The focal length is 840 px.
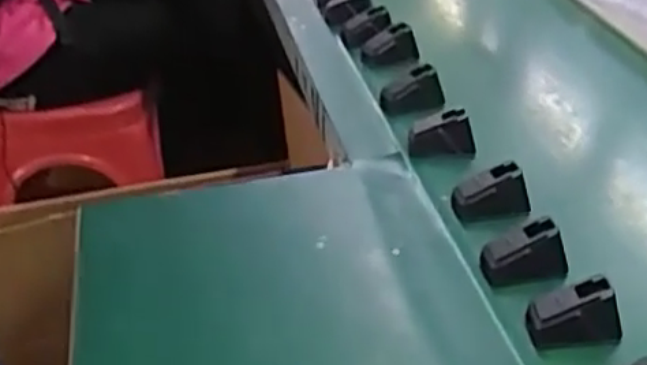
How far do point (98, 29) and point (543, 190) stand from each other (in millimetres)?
895

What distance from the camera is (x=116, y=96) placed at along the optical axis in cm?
160.2

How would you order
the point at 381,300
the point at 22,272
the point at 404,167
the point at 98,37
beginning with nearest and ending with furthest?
the point at 381,300, the point at 404,167, the point at 22,272, the point at 98,37

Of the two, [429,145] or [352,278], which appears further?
[429,145]

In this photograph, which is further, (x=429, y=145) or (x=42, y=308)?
(x=42, y=308)

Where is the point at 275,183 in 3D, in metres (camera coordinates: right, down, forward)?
(-0.043, 0.002, 0.829)

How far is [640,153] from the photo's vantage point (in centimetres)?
108.1

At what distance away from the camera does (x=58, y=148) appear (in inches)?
63.27

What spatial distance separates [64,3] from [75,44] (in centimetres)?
7.6

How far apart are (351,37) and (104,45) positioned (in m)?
0.680

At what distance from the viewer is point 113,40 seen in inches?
65.44

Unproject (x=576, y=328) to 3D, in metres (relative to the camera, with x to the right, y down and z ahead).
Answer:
(0.183, 0.105, 0.587)

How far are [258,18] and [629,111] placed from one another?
80.3cm

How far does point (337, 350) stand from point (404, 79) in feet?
1.496

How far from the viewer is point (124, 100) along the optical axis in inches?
63.35

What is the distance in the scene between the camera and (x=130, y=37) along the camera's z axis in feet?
5.540

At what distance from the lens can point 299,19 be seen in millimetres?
1231

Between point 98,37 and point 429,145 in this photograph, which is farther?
point 98,37

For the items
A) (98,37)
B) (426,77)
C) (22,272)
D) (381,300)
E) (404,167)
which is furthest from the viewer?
(98,37)

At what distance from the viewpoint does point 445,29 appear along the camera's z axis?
131.7cm

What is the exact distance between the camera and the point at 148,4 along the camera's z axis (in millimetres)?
1723

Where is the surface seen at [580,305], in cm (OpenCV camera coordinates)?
(18.6, 8.8, 58.5)

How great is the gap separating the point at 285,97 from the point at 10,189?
514 mm
